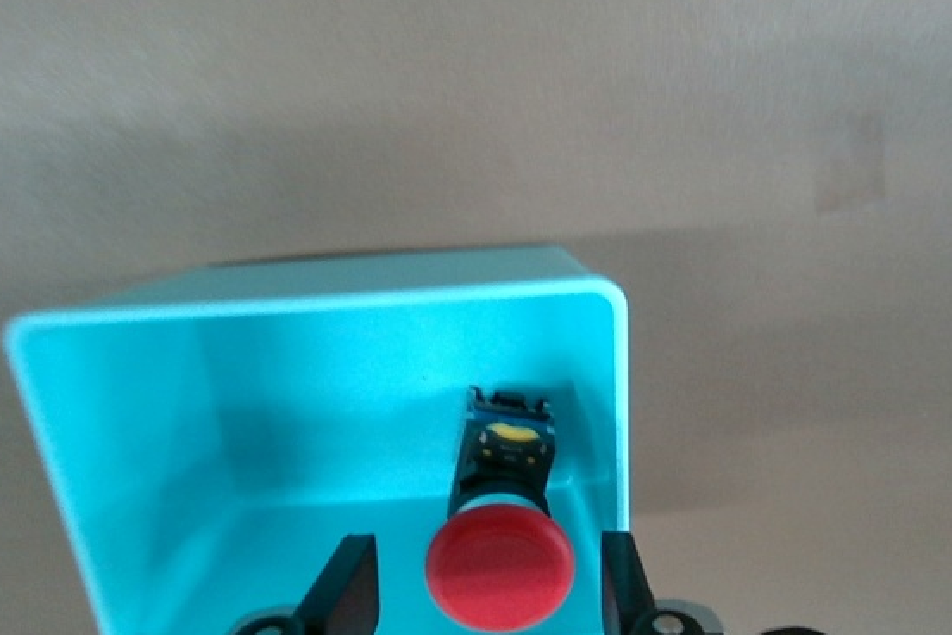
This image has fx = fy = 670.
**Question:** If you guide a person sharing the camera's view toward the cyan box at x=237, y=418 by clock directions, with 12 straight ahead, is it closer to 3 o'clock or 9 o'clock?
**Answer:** 9 o'clock

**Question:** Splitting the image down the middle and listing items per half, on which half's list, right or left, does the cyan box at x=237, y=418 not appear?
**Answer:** right

